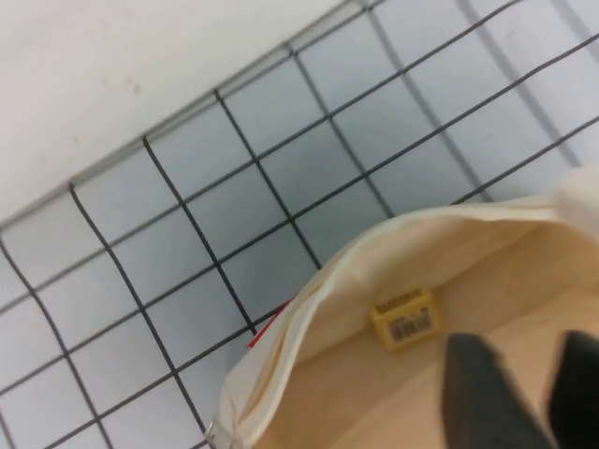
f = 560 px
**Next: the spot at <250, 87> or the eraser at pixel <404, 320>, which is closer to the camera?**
The eraser at pixel <404, 320> is closest.

